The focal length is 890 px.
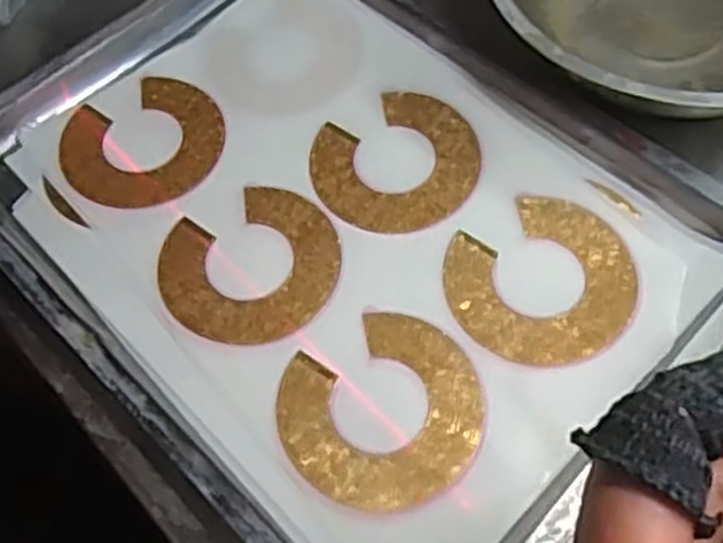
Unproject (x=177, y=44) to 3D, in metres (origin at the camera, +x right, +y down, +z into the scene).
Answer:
(-0.104, -0.128, 0.489)

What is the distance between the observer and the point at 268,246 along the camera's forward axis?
0.424 meters

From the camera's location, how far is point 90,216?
43.3 centimetres

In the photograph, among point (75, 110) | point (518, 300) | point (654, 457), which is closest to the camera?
point (654, 457)

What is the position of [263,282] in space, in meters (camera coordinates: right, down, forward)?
(-0.046, 0.004, 0.414)

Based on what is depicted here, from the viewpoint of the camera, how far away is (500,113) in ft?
1.469

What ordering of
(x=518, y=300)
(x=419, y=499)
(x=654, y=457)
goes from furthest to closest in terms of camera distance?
(x=518, y=300) → (x=419, y=499) → (x=654, y=457)

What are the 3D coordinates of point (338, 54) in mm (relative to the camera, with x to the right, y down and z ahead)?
(-13, -119, 475)

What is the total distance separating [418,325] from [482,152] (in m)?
0.099

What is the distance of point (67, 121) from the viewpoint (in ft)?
1.518

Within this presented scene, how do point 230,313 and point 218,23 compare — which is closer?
point 230,313

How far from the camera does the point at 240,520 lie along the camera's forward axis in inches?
13.55

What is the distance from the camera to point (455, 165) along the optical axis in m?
0.439

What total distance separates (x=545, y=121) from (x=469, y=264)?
8.9 cm

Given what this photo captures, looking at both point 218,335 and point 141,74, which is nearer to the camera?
point 218,335

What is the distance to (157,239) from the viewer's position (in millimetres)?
426

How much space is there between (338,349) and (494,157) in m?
0.125

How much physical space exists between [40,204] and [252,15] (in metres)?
0.160

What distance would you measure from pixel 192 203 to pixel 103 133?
0.069 metres

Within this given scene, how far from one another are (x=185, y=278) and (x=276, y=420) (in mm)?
84

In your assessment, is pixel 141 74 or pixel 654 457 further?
pixel 141 74

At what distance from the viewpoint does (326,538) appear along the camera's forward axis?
34.9 cm

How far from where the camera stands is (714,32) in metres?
0.473
